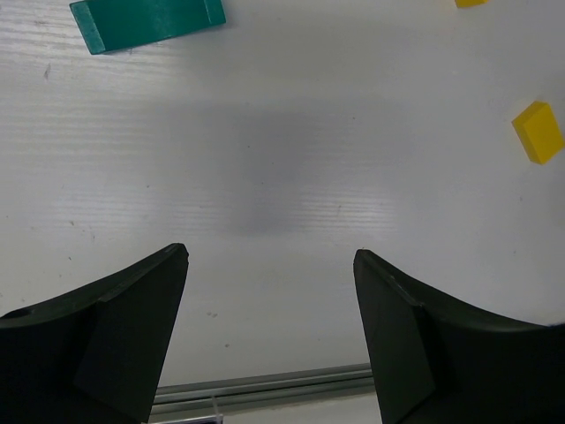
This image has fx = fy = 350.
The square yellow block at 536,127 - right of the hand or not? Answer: Yes.
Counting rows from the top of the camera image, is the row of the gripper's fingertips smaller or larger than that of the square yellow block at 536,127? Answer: Larger.
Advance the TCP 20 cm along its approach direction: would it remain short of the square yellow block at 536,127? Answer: No.
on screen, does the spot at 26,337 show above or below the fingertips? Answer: Below.
